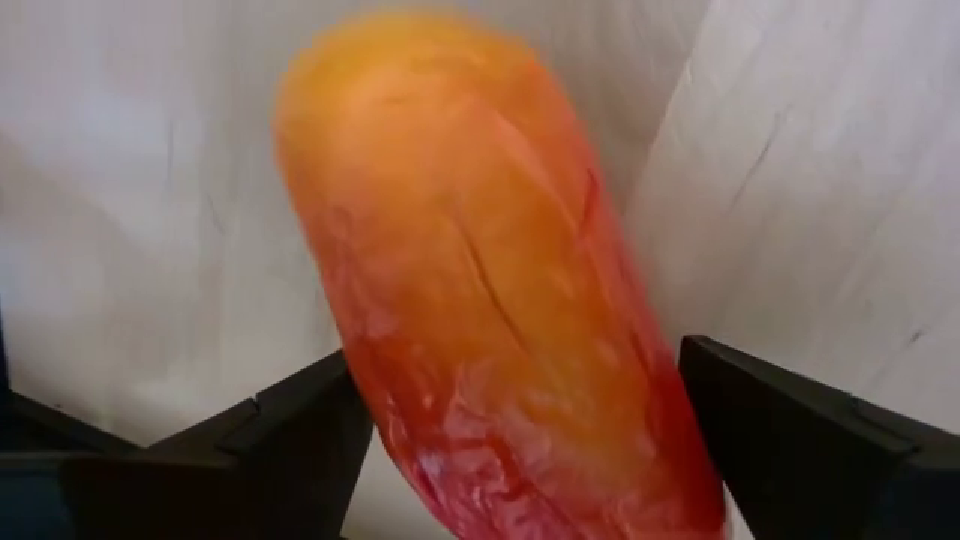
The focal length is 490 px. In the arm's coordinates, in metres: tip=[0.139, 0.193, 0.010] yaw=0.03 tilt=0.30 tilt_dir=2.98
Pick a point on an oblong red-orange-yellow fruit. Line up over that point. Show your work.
Oblong red-orange-yellow fruit: at (480, 300)
Going straight down, the gripper lands at: (529, 354)
Offset right in the picture ≈ -0.002 m
Offset up in the picture ≈ 0.023 m
Picture right, in the arm's axes = (cos(yaw), sin(yaw)) = (cos(0.03), sin(0.03)) = (1.000, 0.030)
Picture up, in the arm's axes = (-sin(yaw), cos(yaw)) = (-0.030, 1.000)
Move = offset right · picture right + offset up · picture up = -0.002 · (1.000, 0.030) + 0.023 · (-0.030, 1.000) = (-0.003, 0.023) m
New position = tip + move = (0.139, 0.193) + (-0.003, 0.023) = (0.136, 0.216) m
Distance to move = √((-0.003)² + 0.023²) = 0.023 m
Lined up to begin with (within 0.02 m)? 0.023 ≥ 0.02, so no
